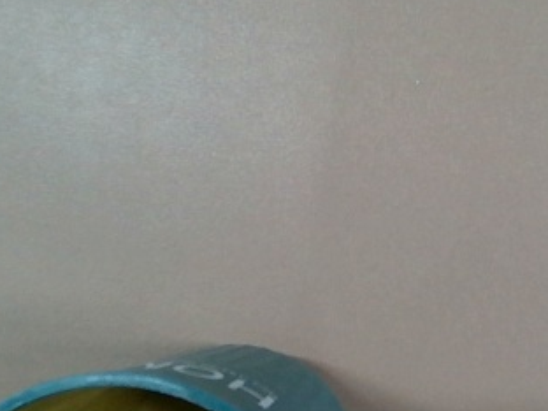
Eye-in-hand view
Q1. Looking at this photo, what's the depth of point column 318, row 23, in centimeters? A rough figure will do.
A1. The camera is 24 centimeters from point column 318, row 23.

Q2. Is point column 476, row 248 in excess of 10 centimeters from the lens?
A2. yes

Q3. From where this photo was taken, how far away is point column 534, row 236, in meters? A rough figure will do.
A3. Point column 534, row 236 sits about 0.22 meters away.

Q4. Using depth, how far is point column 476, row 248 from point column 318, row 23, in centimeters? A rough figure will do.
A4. Roughly 9 centimeters.

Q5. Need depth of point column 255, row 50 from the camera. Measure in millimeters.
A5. Its depth is about 241 millimeters.

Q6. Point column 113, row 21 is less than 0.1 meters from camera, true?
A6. no

